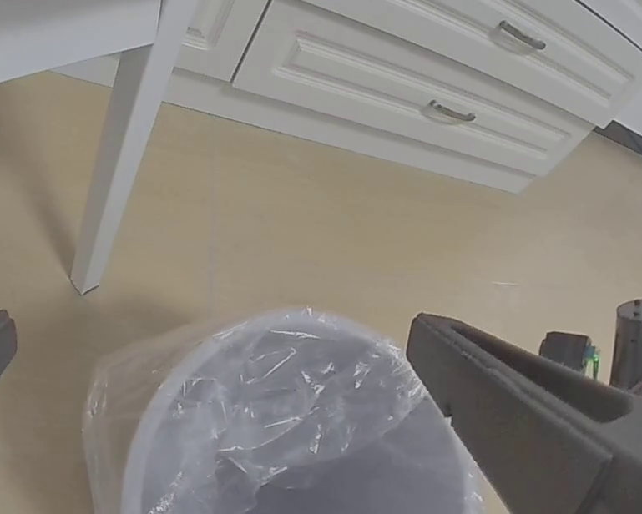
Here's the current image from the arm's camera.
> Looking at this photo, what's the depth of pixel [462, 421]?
From the viewpoint of this photo, pixel [462, 421] is 8.9 centimetres away.
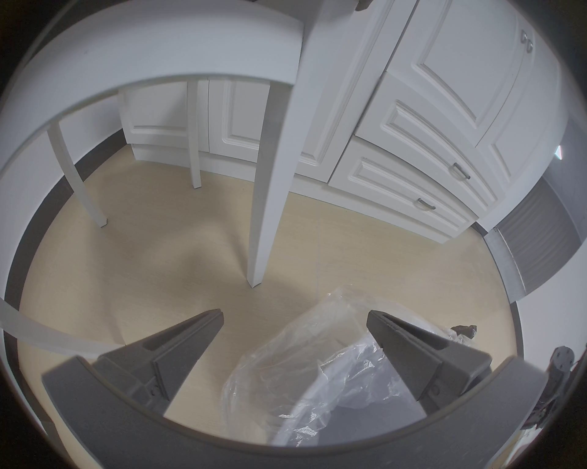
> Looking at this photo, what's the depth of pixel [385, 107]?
From the viewpoint of this photo, pixel [385, 107] is 28.4 centimetres away.
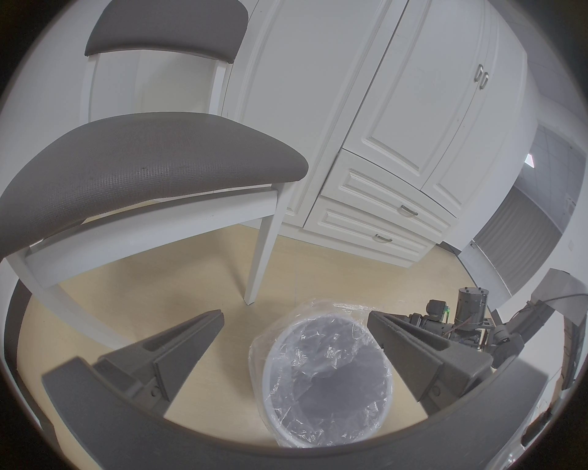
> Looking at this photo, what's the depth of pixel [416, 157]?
From the viewpoint of this photo, pixel [416, 157] is 46.3 centimetres away.
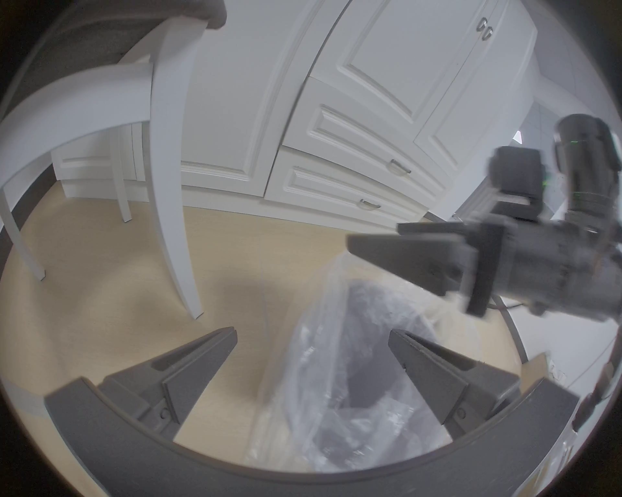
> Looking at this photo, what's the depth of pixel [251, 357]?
From the viewpoint of this photo, pixel [251, 357] is 29.0 centimetres away.
